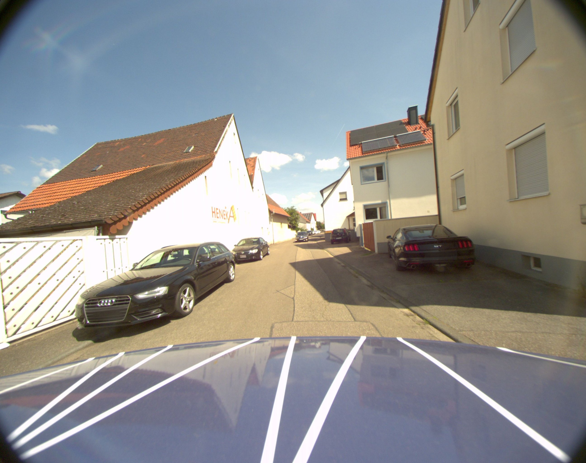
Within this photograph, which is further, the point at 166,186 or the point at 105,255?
the point at 166,186

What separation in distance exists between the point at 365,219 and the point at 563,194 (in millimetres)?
11885

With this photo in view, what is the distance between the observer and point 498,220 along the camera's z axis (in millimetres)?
5514

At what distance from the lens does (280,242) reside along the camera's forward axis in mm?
34169

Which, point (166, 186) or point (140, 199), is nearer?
point (140, 199)

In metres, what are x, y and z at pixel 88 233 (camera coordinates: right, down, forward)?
(-5.05, 0.00, 5.06)

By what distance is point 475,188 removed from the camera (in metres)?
6.50

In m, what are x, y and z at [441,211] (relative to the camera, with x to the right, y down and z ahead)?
(6.79, -1.01, 9.48)

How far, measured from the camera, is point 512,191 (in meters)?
5.00

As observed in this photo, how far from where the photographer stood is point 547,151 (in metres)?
4.01

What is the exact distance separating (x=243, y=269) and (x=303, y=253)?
5.09 m

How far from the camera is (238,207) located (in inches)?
601

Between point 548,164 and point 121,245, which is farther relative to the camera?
point 121,245

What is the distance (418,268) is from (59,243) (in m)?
9.13

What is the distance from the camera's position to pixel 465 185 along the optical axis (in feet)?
23.3

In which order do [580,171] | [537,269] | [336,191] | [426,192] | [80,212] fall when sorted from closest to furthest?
[580,171] < [537,269] < [80,212] < [426,192] < [336,191]

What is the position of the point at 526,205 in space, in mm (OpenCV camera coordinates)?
(5151, -626, 4563)

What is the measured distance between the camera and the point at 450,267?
16.5ft

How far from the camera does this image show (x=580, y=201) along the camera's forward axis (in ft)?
11.2

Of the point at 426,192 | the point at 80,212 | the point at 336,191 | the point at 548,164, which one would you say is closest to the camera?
the point at 548,164

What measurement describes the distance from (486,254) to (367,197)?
949 cm

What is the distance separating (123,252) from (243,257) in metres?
6.06

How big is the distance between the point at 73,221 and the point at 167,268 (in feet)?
9.17
